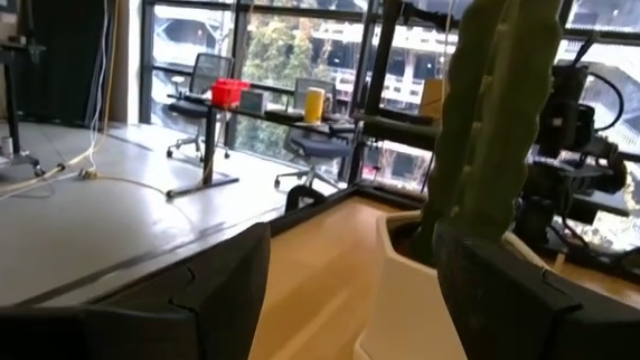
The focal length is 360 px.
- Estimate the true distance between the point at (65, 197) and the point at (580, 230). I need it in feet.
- ~8.3 feet
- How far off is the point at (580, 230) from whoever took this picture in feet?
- ~2.4 feet
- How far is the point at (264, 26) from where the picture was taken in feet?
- ~10.9 feet
